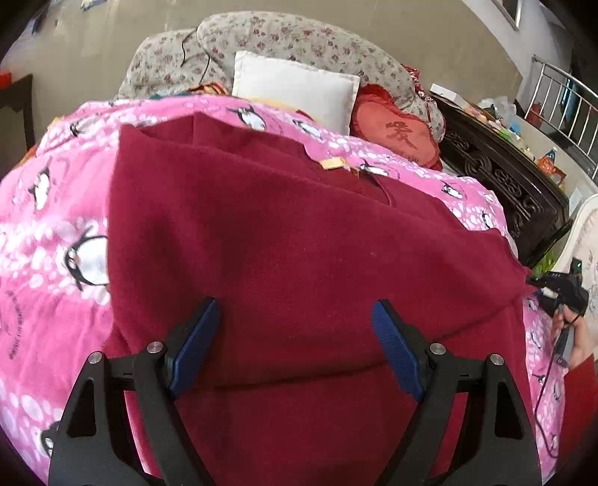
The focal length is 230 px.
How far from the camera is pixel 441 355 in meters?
0.064

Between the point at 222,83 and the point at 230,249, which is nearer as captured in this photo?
the point at 230,249

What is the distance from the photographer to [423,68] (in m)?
0.881

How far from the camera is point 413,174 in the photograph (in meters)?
0.347

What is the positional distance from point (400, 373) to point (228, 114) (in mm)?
267

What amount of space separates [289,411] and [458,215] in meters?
0.367

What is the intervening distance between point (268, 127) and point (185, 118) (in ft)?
0.398

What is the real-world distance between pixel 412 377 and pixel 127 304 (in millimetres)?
119

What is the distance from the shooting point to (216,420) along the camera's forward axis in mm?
79

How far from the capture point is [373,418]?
0.095 m

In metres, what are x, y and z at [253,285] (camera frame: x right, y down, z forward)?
(-0.022, 0.020, 0.114)

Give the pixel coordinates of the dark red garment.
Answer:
(299, 243)

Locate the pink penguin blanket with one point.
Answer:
(56, 224)

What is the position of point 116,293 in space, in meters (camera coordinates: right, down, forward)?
(-0.083, 0.022, 0.081)

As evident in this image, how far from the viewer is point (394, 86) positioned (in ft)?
2.260

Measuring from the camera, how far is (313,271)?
0.415 feet

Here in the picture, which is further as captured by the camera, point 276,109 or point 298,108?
point 298,108

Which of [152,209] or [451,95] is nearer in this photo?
[152,209]

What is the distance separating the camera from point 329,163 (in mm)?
234
